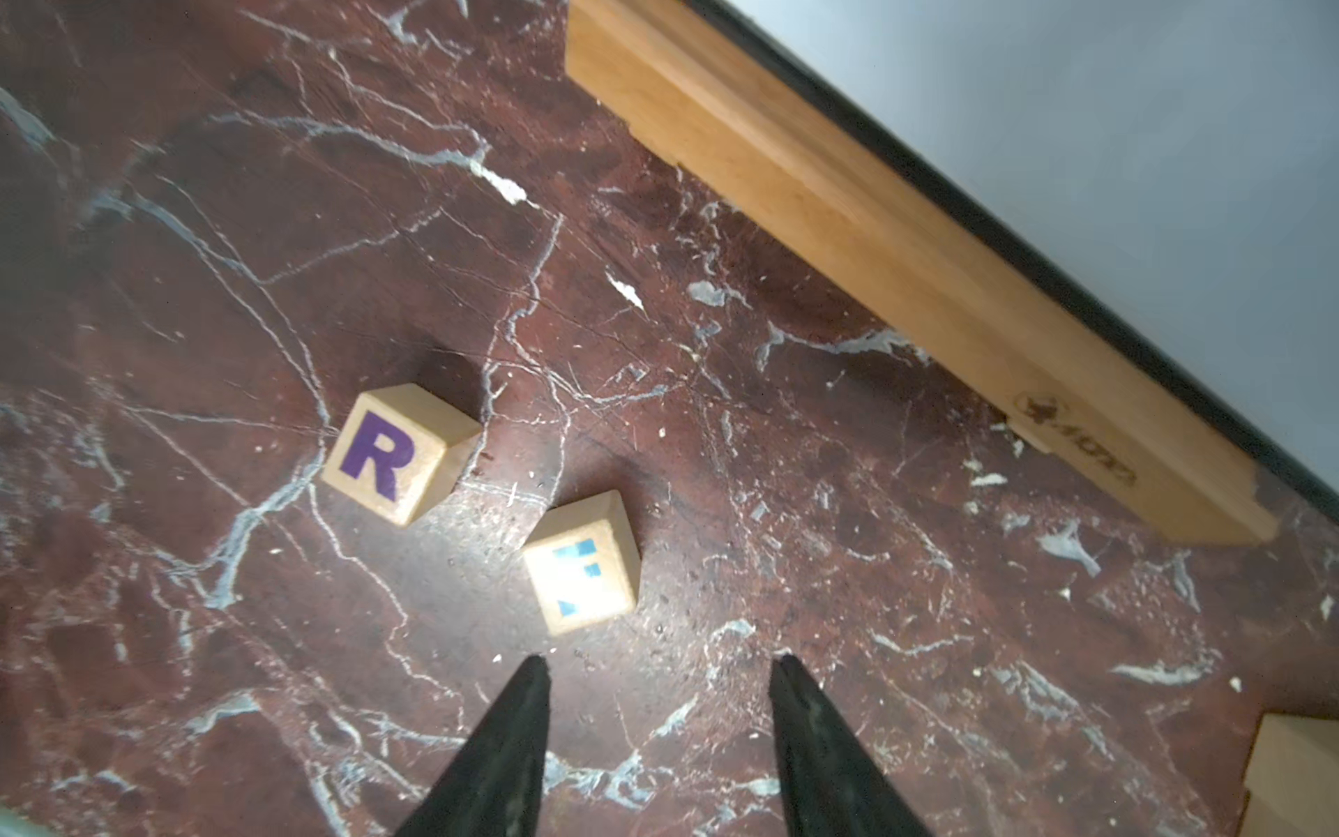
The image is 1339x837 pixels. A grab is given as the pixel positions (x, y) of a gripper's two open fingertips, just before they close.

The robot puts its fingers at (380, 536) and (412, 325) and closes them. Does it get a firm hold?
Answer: Yes

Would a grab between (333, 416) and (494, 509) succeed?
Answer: Yes

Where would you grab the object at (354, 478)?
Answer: [[363, 369], [482, 516]]

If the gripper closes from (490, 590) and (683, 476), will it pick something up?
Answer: Yes

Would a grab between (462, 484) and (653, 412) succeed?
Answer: No

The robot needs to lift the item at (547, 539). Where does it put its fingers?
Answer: [[522, 568], [661, 522]]

